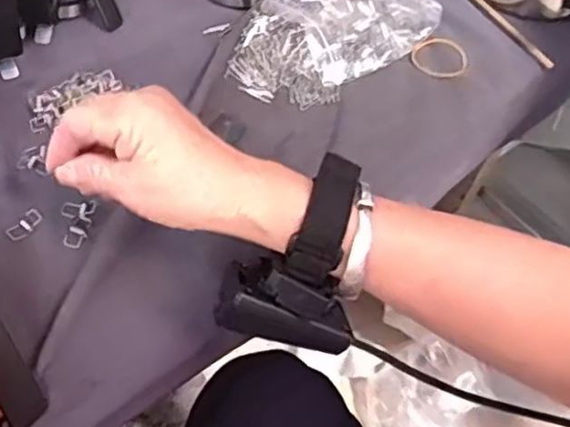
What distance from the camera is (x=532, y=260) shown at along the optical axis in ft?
1.199

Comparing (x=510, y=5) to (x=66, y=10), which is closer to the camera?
(x=66, y=10)

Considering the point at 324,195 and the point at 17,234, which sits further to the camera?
the point at 17,234

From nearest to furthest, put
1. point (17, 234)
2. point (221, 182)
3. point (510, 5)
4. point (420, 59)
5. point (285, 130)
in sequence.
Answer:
point (221, 182), point (17, 234), point (285, 130), point (420, 59), point (510, 5)

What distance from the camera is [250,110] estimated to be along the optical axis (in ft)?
1.744

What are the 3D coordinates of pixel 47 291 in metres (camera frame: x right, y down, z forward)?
(-0.145, 0.048, 0.409)

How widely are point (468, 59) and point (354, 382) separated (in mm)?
496

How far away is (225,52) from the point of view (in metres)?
0.557

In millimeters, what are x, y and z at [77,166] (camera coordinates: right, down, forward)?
(-117, -26, 376)

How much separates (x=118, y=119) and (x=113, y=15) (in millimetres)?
246

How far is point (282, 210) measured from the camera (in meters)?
0.353

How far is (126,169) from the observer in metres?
0.357

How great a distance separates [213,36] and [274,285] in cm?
28.8

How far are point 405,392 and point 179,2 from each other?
569 mm

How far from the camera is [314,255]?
36.4 centimetres

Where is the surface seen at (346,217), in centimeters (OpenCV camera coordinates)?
(3.0, 0.1, 36.3)

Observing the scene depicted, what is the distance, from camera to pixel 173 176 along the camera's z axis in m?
0.347

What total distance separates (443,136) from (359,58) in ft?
0.308

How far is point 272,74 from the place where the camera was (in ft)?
1.825

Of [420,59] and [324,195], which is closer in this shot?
[324,195]

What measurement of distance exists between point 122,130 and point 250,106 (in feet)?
0.658

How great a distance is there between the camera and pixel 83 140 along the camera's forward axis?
0.362 metres

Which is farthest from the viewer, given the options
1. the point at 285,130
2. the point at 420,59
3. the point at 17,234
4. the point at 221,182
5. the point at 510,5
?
the point at 510,5
